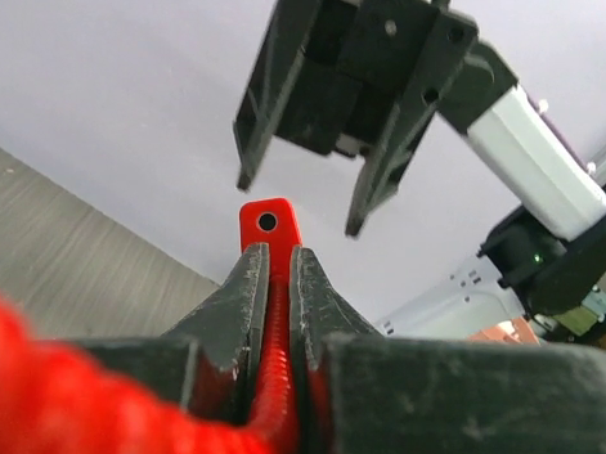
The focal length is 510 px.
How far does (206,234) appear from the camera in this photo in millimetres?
832

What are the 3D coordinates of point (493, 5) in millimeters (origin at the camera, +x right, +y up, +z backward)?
(263, 307, -689)

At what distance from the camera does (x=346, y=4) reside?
263 mm

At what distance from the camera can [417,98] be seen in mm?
246

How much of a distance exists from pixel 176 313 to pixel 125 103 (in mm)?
315

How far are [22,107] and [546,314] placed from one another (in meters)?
0.74

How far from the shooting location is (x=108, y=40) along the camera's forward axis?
26.92 inches

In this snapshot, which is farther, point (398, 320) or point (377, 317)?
point (377, 317)

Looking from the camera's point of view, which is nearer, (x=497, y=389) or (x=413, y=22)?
(x=497, y=389)

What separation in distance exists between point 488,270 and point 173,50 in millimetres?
505

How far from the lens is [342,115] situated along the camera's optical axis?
0.28 metres

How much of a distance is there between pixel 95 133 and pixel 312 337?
0.75 metres

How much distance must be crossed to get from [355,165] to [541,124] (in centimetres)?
40.5

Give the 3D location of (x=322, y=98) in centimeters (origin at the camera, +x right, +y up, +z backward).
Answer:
(1.1, 7.2, -28.0)

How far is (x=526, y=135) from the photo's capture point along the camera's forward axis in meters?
0.40

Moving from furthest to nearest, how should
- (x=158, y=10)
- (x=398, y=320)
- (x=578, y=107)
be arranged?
(x=578, y=107) → (x=158, y=10) → (x=398, y=320)

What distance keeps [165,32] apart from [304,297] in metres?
0.68

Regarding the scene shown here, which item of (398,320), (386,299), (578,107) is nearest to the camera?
(398,320)

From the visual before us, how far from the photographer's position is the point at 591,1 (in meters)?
0.69

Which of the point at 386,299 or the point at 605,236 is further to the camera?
the point at 386,299

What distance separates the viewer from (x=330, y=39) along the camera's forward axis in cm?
27.2

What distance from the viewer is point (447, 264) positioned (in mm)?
877

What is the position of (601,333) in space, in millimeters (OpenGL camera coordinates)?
(2475, -881, -4319)
